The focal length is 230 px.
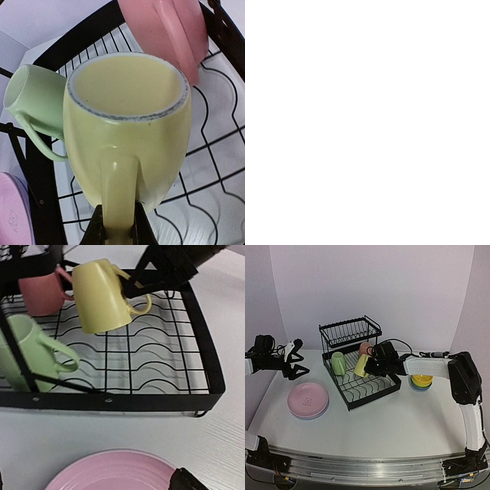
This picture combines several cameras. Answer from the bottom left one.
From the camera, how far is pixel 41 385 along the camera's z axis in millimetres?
310

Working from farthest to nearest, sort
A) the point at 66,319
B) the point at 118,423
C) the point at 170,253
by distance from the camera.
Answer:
the point at 66,319 → the point at 118,423 → the point at 170,253

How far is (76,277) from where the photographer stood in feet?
1.037

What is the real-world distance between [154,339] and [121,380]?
10.7 centimetres

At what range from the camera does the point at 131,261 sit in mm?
590

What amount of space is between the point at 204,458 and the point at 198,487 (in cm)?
26.1

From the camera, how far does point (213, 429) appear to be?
13.12 inches

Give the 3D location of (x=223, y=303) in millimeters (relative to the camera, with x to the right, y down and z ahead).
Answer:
(242, -148, 505)

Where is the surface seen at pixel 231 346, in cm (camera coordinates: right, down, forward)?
(21.7, -4.1, 43.0)

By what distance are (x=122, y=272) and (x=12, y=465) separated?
321 millimetres

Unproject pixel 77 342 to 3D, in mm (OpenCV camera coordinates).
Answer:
(-78, -44, 399)

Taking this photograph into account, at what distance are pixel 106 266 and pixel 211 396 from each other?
229 millimetres

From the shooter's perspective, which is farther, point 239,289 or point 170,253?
point 239,289

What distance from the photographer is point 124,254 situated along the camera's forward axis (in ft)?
2.008

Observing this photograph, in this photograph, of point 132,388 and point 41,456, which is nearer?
point 41,456

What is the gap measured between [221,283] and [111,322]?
1.288ft

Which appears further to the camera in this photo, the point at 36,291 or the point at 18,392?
the point at 36,291

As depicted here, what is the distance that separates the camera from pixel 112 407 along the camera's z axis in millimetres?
309

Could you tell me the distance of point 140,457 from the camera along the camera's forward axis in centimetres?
27.2

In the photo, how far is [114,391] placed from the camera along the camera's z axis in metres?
0.351

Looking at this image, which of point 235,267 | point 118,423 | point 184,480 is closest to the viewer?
point 184,480

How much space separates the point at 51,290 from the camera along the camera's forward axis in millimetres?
392

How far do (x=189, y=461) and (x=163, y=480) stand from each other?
0.059 metres
